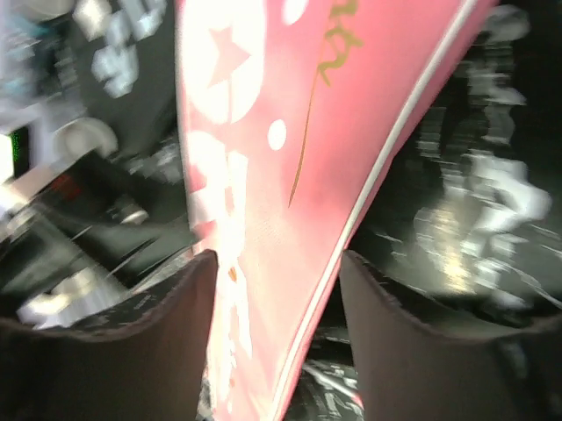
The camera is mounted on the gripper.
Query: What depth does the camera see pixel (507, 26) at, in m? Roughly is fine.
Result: 0.15 m
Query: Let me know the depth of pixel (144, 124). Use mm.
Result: 420 mm
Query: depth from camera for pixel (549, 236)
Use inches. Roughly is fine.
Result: 6 in
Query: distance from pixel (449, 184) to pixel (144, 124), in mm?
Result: 364 mm
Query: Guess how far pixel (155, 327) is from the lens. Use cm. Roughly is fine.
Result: 8 cm
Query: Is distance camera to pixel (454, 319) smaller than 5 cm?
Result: no
